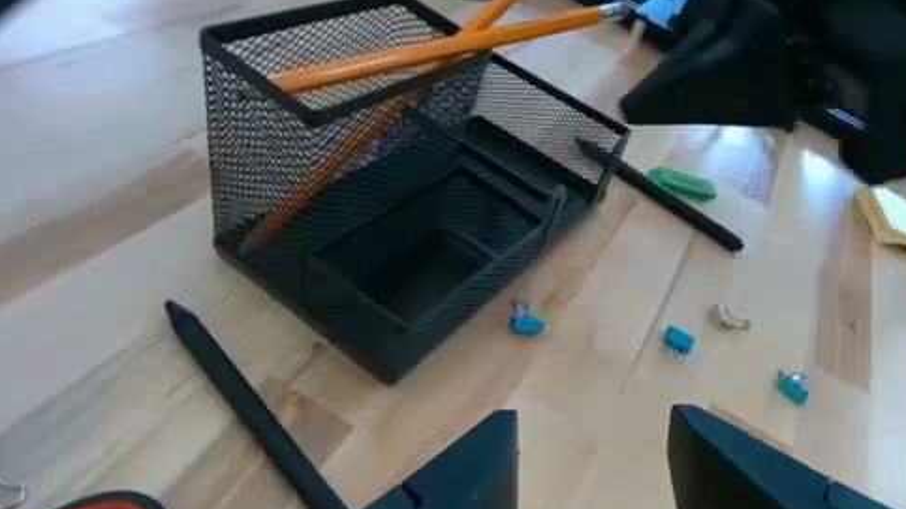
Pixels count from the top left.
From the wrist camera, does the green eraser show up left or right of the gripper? Right
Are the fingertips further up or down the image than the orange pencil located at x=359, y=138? Down
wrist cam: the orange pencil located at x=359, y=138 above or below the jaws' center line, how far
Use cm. Up by 4.7 cm
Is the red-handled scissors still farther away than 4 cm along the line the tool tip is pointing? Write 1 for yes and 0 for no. 1
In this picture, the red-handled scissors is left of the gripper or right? Left
